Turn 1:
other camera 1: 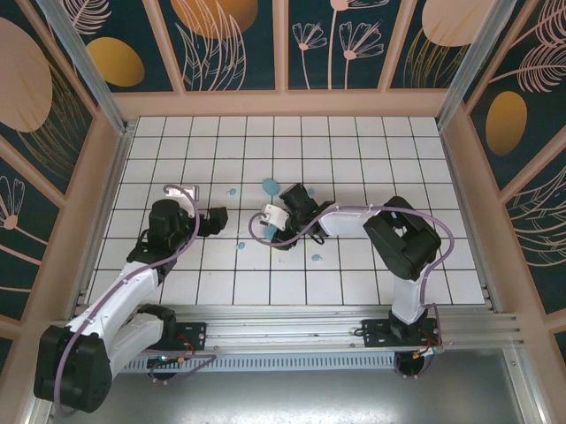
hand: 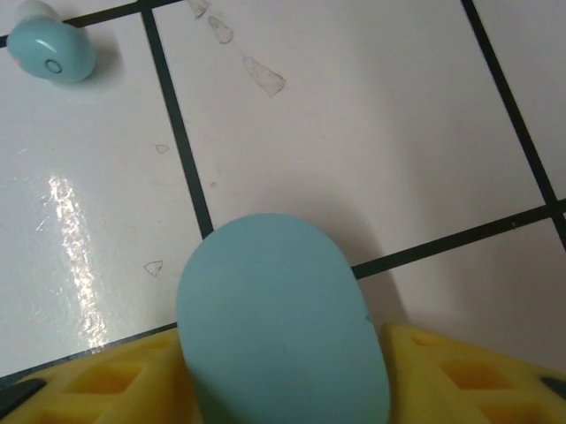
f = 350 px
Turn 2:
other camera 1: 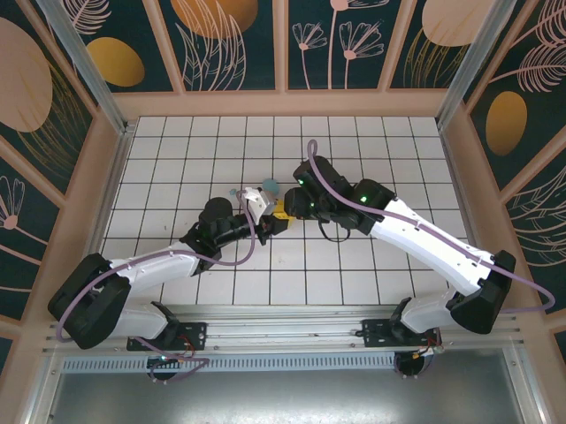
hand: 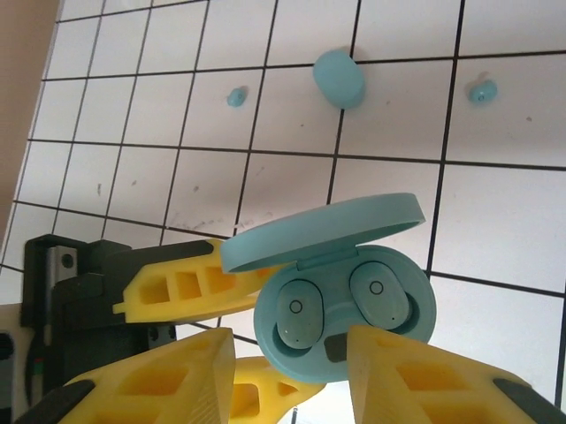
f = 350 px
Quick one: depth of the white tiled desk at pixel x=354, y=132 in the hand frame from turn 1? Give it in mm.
105 mm.
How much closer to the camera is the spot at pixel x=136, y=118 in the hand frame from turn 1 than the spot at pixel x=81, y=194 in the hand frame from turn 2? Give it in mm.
384 mm.
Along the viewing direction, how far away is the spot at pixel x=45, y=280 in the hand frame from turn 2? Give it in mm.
131 mm.
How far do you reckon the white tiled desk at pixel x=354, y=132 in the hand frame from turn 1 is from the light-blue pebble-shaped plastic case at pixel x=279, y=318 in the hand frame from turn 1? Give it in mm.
61 mm.
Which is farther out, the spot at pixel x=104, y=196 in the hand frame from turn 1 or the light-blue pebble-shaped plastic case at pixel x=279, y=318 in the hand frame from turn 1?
The spot at pixel x=104, y=196 in the hand frame from turn 1.
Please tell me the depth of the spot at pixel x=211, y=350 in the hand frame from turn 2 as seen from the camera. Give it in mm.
75 mm.
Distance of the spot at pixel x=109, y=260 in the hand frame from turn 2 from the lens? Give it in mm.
124 mm.
